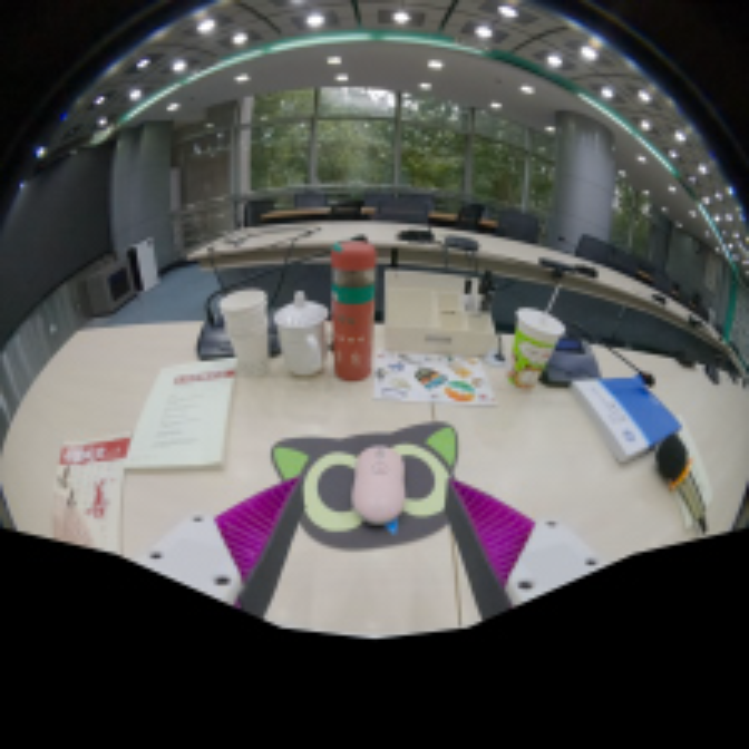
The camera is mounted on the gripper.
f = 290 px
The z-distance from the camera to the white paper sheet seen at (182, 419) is 381 mm.
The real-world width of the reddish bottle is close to 59 mm.
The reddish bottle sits 382 mm from the camera.
